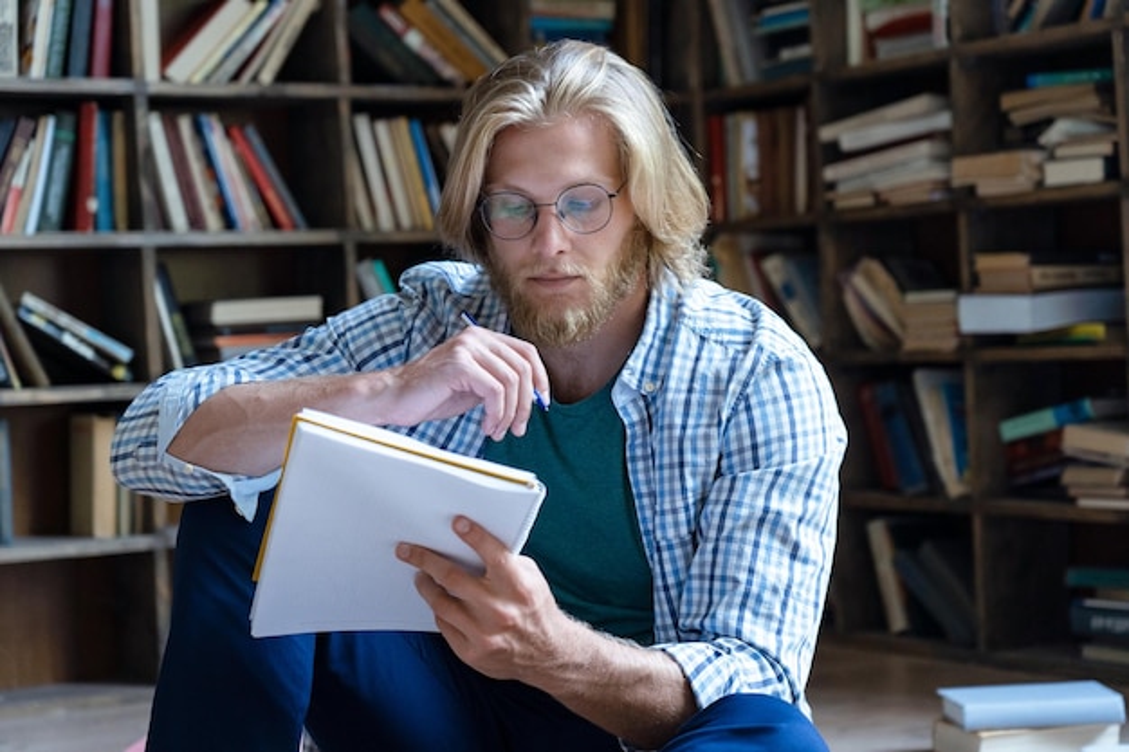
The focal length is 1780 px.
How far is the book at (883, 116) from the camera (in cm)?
386.7
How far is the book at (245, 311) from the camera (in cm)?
395.3
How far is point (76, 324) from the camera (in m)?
3.725
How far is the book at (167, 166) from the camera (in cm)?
382.2
